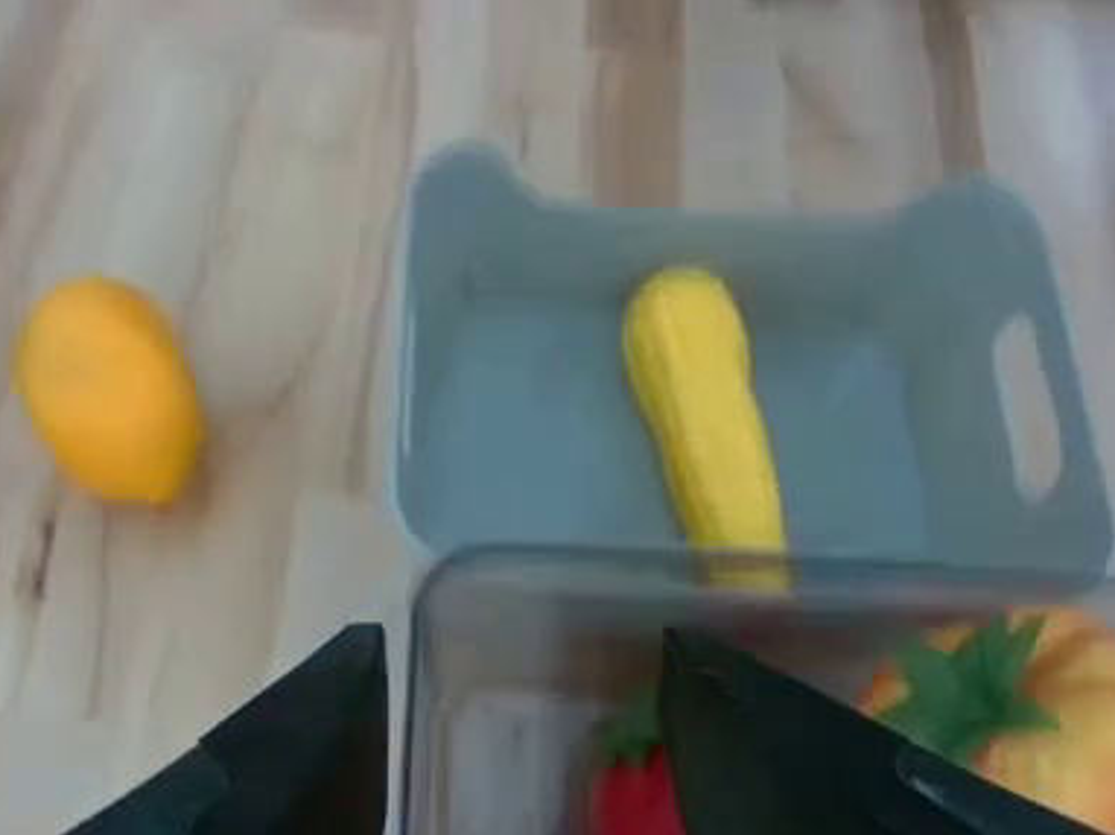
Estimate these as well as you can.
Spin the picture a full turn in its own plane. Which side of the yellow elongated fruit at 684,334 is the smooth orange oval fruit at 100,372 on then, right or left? Left
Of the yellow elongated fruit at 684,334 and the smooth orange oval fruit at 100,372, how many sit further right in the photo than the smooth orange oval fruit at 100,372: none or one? One
